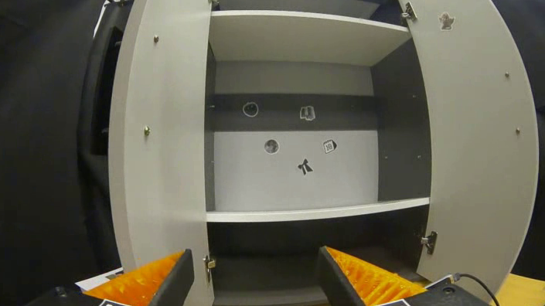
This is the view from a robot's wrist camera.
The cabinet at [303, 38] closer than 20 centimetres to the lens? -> No.
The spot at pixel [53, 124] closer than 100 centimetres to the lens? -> Yes.
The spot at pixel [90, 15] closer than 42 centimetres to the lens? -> No.
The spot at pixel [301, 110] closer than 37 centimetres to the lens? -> No.
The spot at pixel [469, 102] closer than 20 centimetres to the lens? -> No.
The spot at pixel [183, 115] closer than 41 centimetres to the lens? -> Yes.
